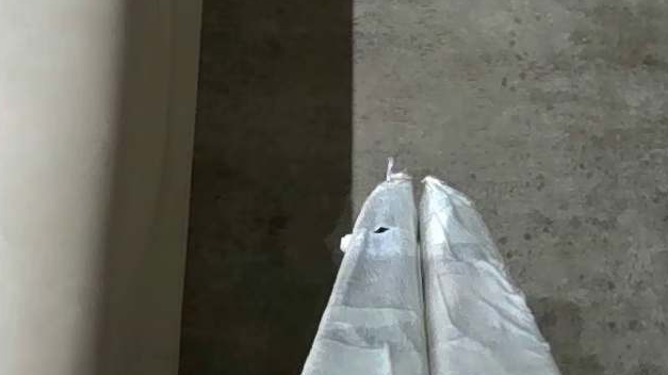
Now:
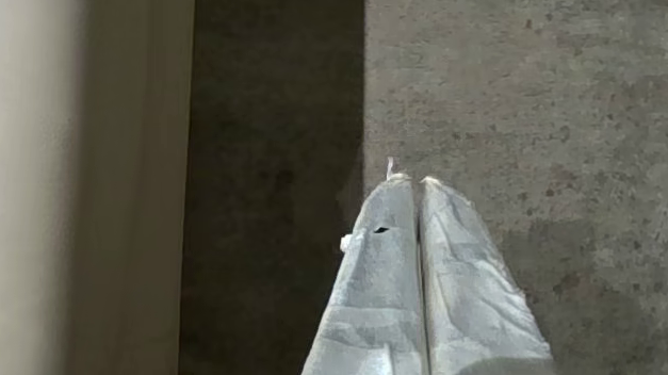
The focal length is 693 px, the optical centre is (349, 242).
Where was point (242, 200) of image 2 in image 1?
[237, 244]
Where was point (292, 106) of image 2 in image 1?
[285, 156]
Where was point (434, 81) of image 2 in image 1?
[417, 133]
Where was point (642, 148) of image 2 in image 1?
[612, 195]
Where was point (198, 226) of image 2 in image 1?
[195, 268]
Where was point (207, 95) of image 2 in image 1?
[205, 146]
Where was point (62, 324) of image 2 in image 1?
[98, 305]
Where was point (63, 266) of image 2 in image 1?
[100, 255]
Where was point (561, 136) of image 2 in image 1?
[537, 184]
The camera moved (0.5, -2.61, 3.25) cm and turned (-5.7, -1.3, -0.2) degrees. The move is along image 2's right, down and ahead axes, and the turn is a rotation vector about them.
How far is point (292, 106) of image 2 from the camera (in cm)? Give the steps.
In image 1: (285, 156)
Lens distortion: small
Corrected for the turn = (285, 156) rotated by (5.7, 1.3, 0.2) degrees = (300, 85)
Disparity in y = 85 - 106 = -21 px
Pixels from centre = 85 - 242 = -157 px
Depth = (focal length * move down - pixels from centre * move ahead) / disparity = (693 * (-2.61) - (-157) * 3.25) / (-21) = (-1808.73 - (-510.25)) / (-21) = -1298.48 / (-21) = 61.8 cm
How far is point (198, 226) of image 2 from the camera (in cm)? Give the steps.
In image 1: (195, 268)
Lens distortion: small
Corrected for the turn = (195, 268) rotated by (5.7, 1.3, 0.2) degrees = (211, 199)
Disparity in y = 199 - 226 = -27 px
Pixels from centre = 199 - 242 = -43 px
Depth = (focal length * move down - pixels from centre * move ahead) / disparity = (693 * (-2.61) - (-43) * 3.25) / (-27) = (-1808.73 - (-139.75)) / (-27) = -1668.98 / (-27) = 61.8 cm
